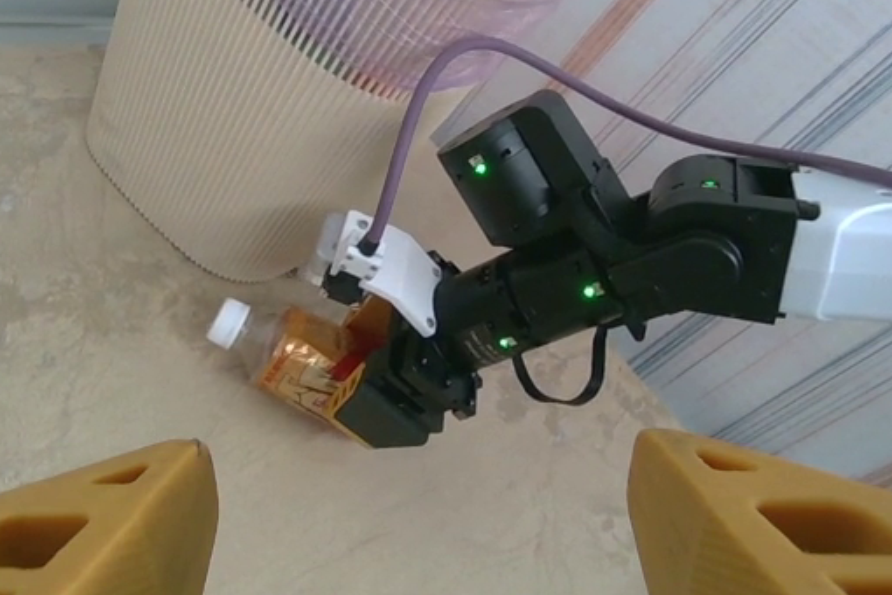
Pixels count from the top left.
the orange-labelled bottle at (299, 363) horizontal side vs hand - left
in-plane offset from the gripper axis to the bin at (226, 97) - left by 12 cm; down by 5 cm
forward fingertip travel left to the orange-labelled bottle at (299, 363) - 27 cm
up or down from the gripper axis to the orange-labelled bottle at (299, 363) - down
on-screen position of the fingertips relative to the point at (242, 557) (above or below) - above
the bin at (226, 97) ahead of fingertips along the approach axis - 34 cm
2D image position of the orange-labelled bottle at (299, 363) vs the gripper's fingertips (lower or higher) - higher
